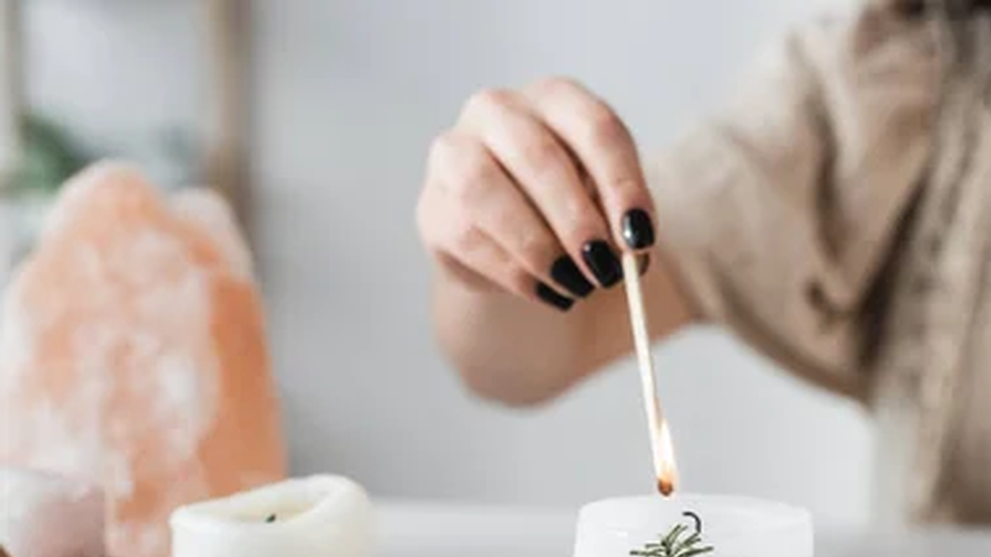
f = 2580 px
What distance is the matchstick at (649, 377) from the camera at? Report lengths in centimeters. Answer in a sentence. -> Its depth is about 81 cm.
